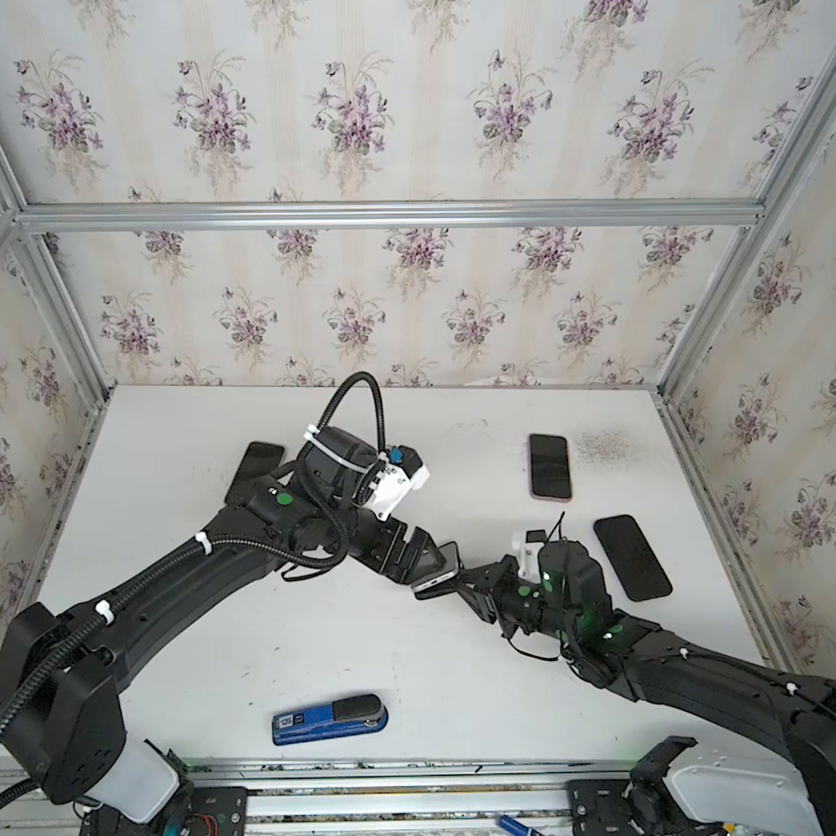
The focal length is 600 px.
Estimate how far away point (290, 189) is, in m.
1.006
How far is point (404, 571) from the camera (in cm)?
67.7
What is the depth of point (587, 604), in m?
0.664
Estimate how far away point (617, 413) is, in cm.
125.0
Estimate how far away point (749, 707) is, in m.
0.499
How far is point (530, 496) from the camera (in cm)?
107.2
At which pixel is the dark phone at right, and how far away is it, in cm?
(546, 453), 113.7 cm
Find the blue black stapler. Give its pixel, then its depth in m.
(350, 714), 0.781 m
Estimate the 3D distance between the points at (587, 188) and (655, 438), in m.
0.497
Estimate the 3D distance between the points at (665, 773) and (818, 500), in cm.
52.2
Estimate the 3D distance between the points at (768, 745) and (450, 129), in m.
0.886
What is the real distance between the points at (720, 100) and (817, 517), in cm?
63.9
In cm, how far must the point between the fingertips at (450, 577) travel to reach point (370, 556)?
20.0
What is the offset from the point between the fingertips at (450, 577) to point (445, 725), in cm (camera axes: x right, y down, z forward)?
-0.9, 20.1, -1.8
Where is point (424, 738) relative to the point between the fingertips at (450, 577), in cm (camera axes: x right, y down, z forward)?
-4.1, 21.0, -3.7
